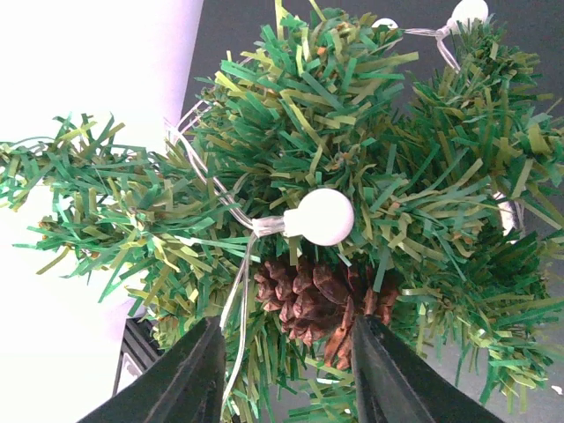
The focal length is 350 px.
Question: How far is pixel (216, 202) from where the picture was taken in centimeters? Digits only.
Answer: 10.0

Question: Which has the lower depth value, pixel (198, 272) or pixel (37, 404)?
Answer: pixel (198, 272)

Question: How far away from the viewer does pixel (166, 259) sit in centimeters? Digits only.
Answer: 9.7

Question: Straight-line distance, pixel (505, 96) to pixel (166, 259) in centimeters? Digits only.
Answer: 10.6

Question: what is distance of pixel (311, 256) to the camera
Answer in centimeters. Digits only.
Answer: 11.7

